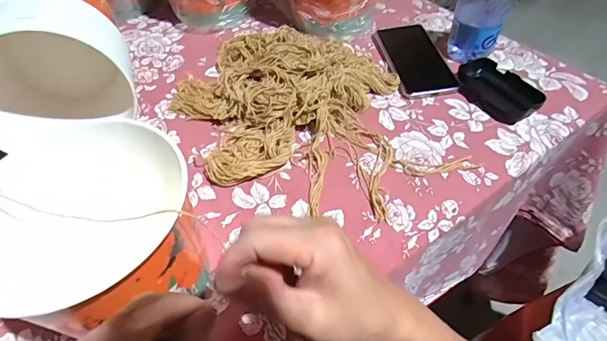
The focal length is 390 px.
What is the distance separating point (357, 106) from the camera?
507mm

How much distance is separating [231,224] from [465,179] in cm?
26.4

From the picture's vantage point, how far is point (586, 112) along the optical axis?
526 millimetres

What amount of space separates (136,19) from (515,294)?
101.9 centimetres

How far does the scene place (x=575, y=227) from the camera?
64.1 centimetres

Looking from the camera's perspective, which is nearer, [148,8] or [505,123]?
[505,123]

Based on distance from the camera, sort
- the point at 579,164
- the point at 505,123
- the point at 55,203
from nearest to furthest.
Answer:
the point at 55,203
the point at 505,123
the point at 579,164

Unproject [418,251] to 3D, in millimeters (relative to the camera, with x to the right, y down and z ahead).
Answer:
(113, 80, 380)

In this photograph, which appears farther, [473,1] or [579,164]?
[579,164]

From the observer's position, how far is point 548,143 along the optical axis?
458 millimetres

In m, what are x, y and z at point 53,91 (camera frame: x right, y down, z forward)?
(-0.353, -0.112, 0.546)

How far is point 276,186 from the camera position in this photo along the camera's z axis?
442 millimetres

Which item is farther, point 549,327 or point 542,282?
point 542,282

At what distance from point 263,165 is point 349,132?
12.0 cm

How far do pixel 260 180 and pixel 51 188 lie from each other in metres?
0.21

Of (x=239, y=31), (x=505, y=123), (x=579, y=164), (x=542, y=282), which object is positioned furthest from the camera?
(x=542, y=282)

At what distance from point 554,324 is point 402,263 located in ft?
0.98

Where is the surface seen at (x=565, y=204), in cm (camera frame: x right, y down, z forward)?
(43.0, 5.7, 63.3)

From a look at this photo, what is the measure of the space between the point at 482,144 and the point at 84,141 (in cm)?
42.4

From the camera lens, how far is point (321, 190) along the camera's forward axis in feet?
1.41

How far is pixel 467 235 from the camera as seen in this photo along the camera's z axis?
0.46m

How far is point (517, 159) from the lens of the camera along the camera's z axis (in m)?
0.44

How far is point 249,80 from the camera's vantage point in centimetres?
50.8
